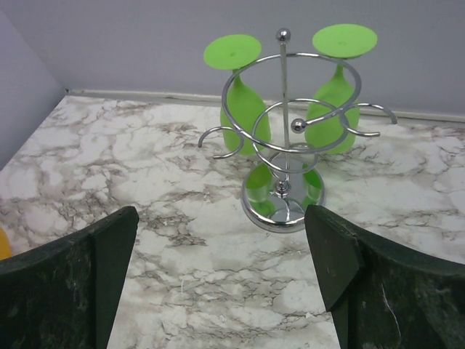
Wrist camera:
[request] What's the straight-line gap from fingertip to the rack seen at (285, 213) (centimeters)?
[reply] 33.8 cm
